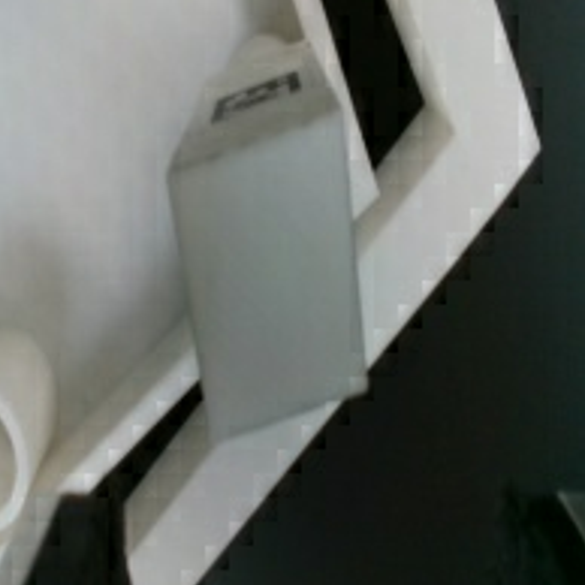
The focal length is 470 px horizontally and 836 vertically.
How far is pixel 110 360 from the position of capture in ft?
0.607

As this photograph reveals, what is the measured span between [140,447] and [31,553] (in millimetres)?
123

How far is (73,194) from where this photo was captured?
17.2 cm

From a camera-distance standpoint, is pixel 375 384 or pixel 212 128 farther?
pixel 375 384

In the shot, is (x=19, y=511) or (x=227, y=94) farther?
(x=19, y=511)

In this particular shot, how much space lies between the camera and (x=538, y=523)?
0.258 feet

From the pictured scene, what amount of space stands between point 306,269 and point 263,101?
2.9 centimetres

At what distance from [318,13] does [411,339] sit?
83 mm

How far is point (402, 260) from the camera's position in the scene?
0.158 m

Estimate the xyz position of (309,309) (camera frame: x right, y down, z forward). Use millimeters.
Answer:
(3, 2, 86)

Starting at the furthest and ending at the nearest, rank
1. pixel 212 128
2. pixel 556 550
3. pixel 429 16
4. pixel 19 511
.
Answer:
pixel 19 511, pixel 429 16, pixel 212 128, pixel 556 550

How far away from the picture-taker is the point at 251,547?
0.209 metres

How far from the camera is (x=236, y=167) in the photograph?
0.263ft

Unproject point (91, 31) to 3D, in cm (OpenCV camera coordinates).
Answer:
(-6.9, -5.0, 16.1)

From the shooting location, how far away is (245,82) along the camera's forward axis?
0.410 ft

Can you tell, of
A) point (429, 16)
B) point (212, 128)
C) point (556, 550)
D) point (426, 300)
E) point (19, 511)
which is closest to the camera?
point (556, 550)

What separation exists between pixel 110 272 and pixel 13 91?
0.155 ft

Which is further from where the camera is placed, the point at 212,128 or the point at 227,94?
the point at 227,94

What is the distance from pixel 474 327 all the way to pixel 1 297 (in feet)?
0.601

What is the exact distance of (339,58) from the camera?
6.60 inches

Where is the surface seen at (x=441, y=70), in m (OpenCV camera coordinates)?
(0.046, -0.038, 0.146)

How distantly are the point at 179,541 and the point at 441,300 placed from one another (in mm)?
113

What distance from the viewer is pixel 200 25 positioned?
163 mm
